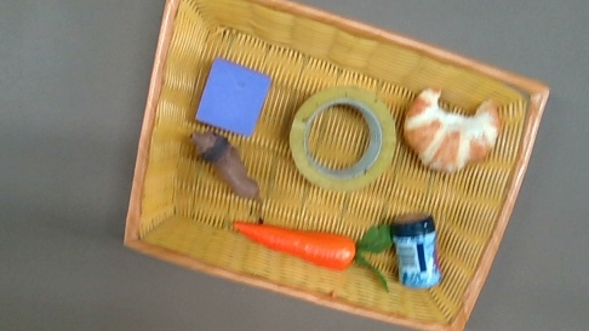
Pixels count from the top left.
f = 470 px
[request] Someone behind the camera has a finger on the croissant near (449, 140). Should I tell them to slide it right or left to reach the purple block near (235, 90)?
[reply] left
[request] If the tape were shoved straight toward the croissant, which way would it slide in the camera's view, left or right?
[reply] right
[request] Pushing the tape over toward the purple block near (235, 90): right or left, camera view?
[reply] left
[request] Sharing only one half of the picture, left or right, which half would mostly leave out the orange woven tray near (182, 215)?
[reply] right
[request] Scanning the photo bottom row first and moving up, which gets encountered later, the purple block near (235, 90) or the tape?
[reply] the purple block
